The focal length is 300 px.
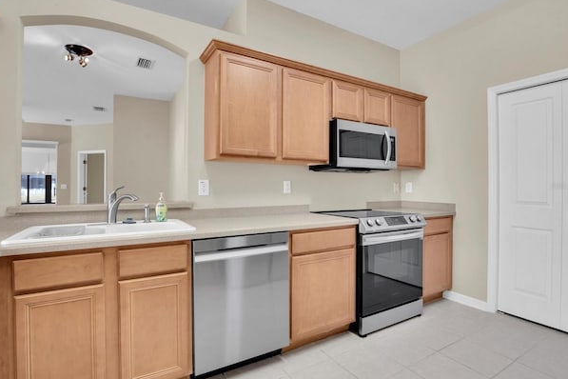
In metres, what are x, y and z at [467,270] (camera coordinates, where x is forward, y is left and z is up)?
(3.06, -1.85, -0.82)

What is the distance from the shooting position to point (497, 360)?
2065mm

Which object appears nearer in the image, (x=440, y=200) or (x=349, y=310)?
(x=349, y=310)

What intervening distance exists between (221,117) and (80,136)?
725 cm

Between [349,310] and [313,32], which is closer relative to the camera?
[349,310]

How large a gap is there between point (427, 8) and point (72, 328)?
12.0 ft

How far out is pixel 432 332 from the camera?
2.45 meters

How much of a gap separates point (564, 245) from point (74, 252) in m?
3.42

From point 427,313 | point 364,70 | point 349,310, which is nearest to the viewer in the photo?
point 349,310

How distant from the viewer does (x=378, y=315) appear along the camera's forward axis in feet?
8.08

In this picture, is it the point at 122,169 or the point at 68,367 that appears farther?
the point at 122,169

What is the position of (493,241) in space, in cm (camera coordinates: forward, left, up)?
(286, -197, -49)

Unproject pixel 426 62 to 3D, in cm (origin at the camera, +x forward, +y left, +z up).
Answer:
(343, -162, 145)

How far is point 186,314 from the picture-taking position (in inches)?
67.0

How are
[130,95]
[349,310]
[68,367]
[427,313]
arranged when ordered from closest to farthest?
1. [68,367]
2. [349,310]
3. [427,313]
4. [130,95]

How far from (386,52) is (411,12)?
2.23 feet

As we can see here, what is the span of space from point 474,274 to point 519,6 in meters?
2.49

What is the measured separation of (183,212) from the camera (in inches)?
93.0

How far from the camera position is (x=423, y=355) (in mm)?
2121

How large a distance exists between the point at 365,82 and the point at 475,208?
1643 millimetres

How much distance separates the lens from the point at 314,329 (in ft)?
7.19

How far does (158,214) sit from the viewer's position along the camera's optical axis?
2.09m

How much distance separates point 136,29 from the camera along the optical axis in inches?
87.4
